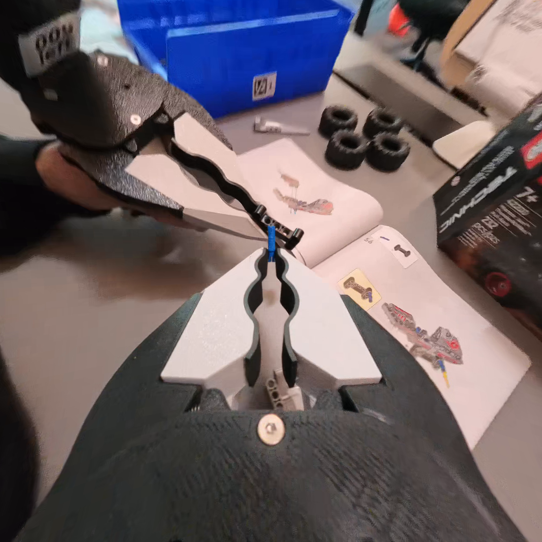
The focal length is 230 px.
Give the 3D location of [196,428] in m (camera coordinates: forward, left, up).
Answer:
(0.049, 0.016, -0.034)

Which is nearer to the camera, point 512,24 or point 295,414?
point 295,414

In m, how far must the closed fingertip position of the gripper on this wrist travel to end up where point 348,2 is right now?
4.07

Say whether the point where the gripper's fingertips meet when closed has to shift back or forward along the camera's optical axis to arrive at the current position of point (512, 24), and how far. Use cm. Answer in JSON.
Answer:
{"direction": "forward", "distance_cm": 8.7}

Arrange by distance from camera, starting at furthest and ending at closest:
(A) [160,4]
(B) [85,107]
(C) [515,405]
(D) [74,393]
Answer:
1. (A) [160,4]
2. (C) [515,405]
3. (D) [74,393]
4. (B) [85,107]

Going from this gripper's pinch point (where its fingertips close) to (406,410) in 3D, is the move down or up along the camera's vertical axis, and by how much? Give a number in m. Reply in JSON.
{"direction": "down", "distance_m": 0.049}

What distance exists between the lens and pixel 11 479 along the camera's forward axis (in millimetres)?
144

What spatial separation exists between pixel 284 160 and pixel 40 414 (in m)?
0.36

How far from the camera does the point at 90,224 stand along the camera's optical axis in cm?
25.0

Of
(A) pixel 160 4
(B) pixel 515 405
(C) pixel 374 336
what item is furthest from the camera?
(A) pixel 160 4

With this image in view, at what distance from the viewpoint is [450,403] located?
7.61 inches

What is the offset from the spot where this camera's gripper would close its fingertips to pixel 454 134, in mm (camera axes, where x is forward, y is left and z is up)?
(228, -308, 214)

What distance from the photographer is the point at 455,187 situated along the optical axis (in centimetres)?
27.3

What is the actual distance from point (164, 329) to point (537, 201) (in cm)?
28.4

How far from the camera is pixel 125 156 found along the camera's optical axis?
14.2 centimetres

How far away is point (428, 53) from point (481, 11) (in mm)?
2352

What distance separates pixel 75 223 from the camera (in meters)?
0.25

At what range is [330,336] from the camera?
0.249 ft

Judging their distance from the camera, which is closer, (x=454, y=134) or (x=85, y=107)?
(x=85, y=107)

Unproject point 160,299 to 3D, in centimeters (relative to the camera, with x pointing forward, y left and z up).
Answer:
(21.7, 10.6, -2.8)

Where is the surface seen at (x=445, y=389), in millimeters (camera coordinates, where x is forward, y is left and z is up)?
(198, -153, -103)

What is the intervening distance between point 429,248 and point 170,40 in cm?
37.2

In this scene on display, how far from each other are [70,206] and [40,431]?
0.18 meters

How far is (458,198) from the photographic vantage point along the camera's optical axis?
0.858ft

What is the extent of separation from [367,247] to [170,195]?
8.00 inches

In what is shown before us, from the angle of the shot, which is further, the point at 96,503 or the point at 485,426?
the point at 485,426

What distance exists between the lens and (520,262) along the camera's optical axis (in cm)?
21.1
